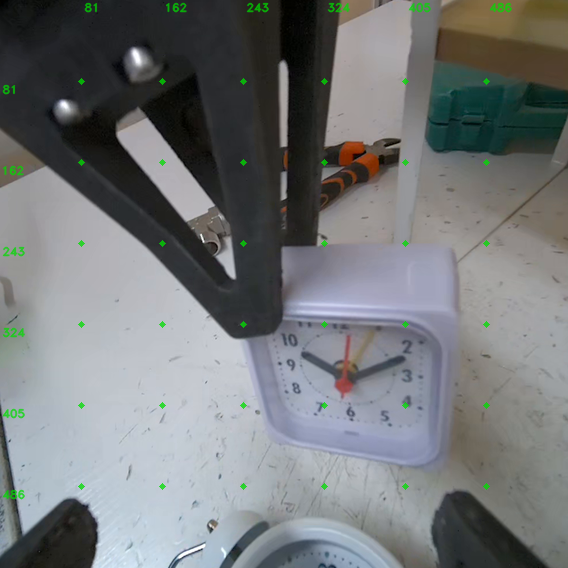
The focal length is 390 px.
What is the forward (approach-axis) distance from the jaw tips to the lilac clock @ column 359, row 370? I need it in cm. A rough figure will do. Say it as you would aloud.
three centimetres

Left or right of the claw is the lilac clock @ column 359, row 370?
right

